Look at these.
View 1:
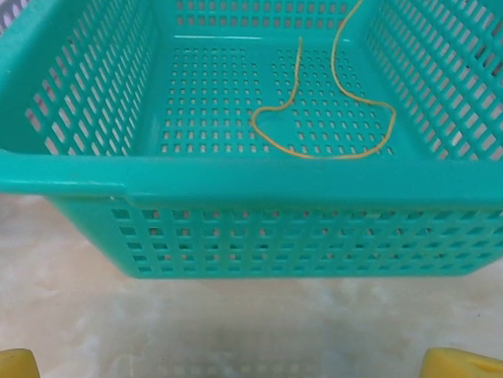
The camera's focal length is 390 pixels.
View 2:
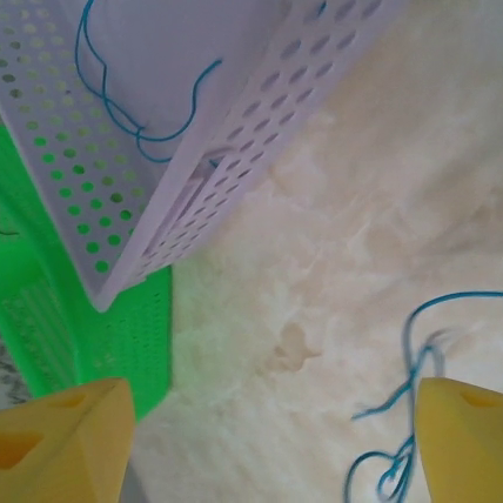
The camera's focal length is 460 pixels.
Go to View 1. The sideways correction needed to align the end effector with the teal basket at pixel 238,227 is 3 millimetres right.
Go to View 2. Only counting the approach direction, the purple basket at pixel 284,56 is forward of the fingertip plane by 86 millimetres.
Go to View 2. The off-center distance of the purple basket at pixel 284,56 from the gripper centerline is 4 millimetres right.
